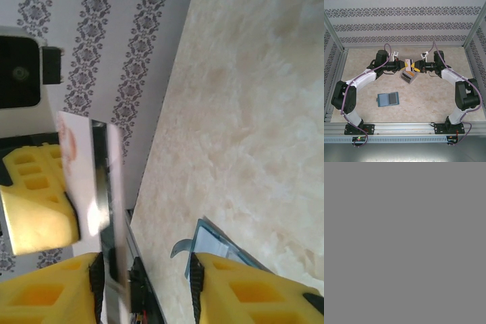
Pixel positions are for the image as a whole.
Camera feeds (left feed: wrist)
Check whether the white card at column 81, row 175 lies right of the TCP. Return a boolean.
False
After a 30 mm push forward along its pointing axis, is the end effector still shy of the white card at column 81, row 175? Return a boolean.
False
